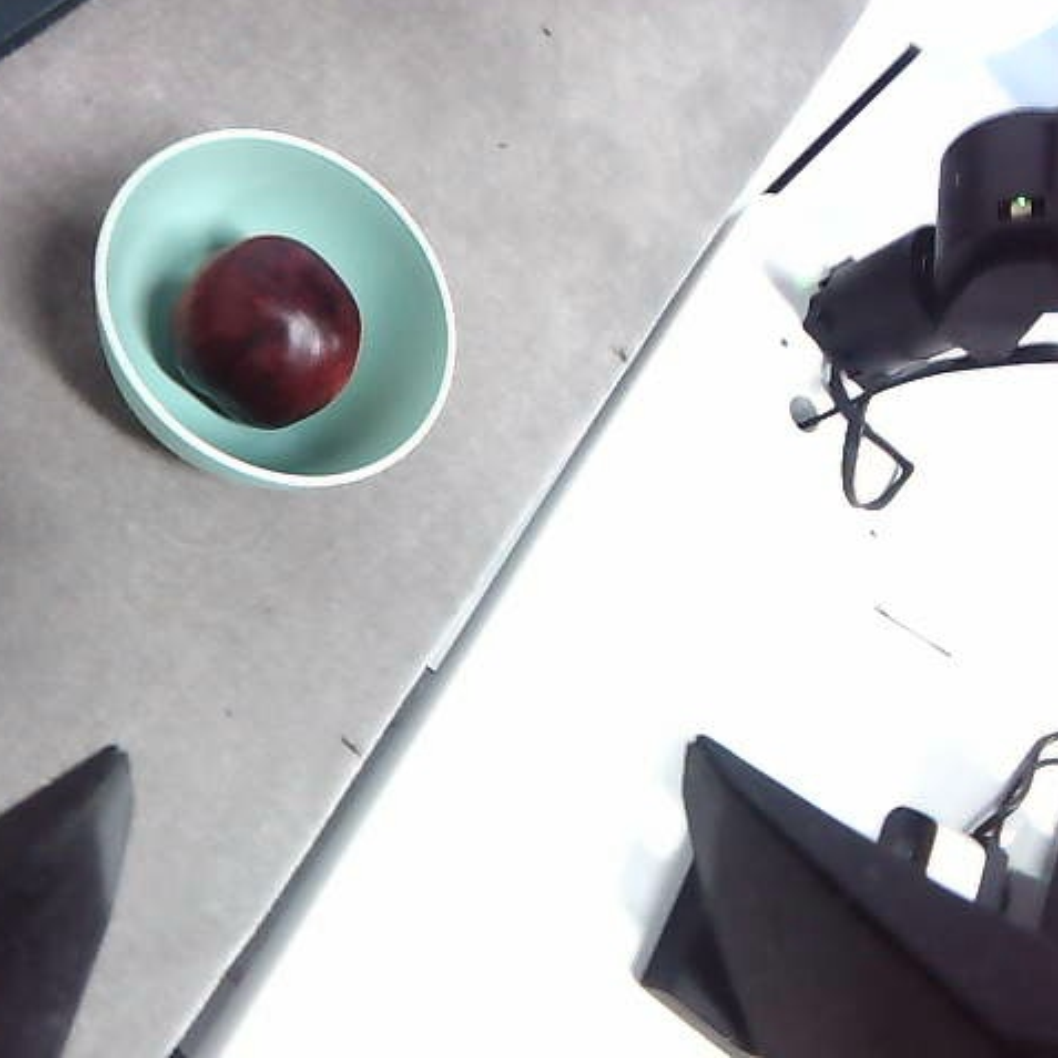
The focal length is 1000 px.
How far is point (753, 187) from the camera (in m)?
0.527
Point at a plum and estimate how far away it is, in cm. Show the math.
Location: (267, 329)
Edge pixels: (209, 264), (333, 400)
Apparent size = √((333 − 209)² + (400 − 264)²) = 184 px
True size ≈ 5.8 cm
Depth = focal length × true size ÷ apparent size = 1000 × 5.8 ÷ 184 = 31.5 cm
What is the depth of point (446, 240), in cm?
42.7
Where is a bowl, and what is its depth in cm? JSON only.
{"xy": [409, 418], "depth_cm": 34.4}
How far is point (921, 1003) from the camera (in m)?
0.074
